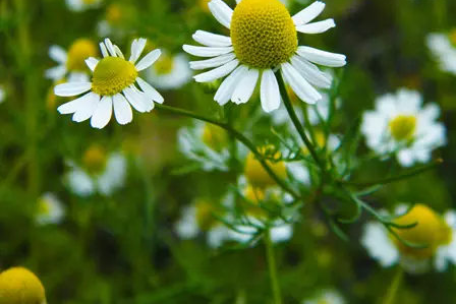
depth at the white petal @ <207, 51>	12.7 centimeters.
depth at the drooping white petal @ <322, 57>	12.4 centimeters.
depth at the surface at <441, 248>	18.2 centimeters.
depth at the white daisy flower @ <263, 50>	12.6 centimeters.
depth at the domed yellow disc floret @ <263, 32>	12.6 centimeters.
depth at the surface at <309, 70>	12.4 centimeters.
